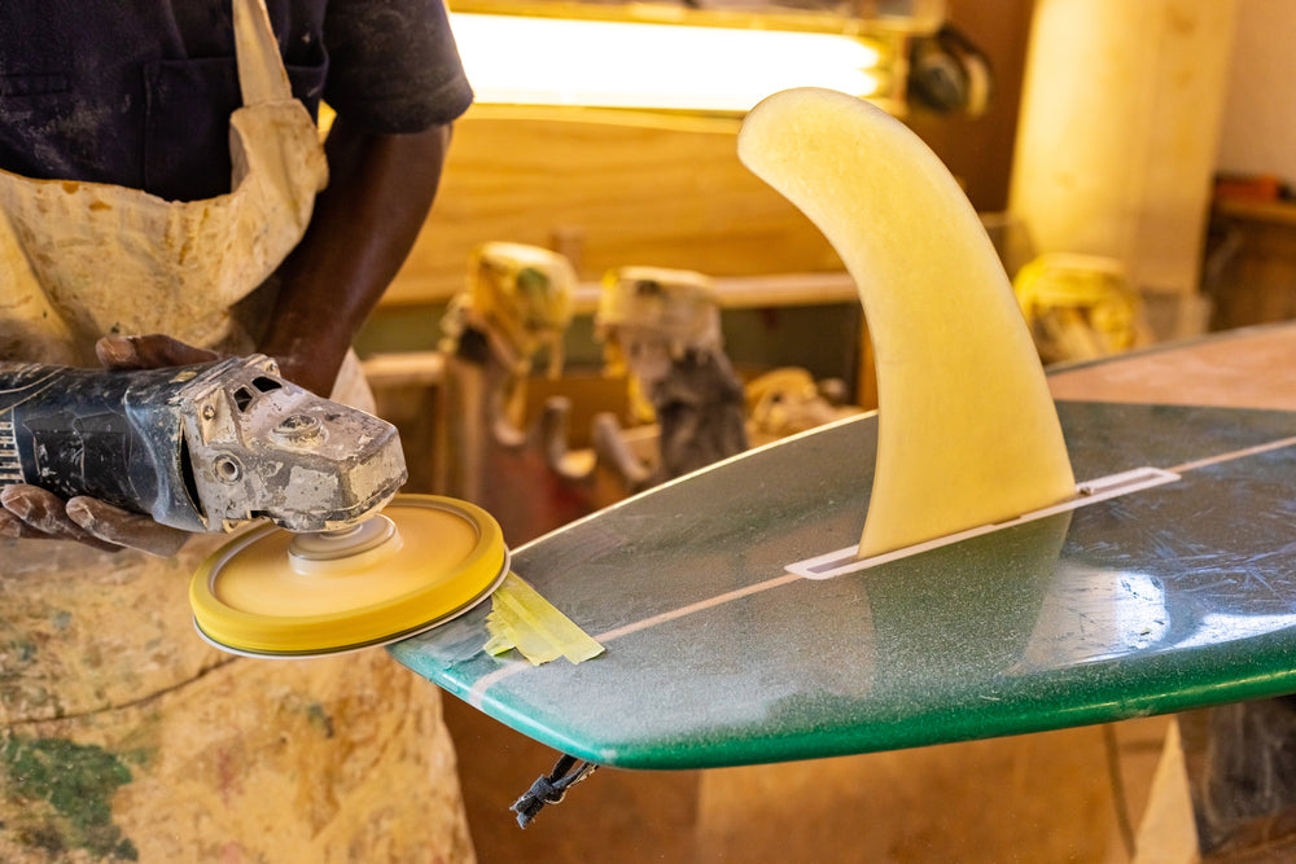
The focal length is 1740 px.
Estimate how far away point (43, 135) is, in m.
0.963
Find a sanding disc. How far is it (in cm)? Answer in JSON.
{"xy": [347, 580], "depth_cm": 95.4}
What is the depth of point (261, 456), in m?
0.900
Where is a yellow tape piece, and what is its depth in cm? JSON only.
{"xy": [534, 626], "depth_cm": 95.8}
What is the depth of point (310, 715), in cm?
107.3
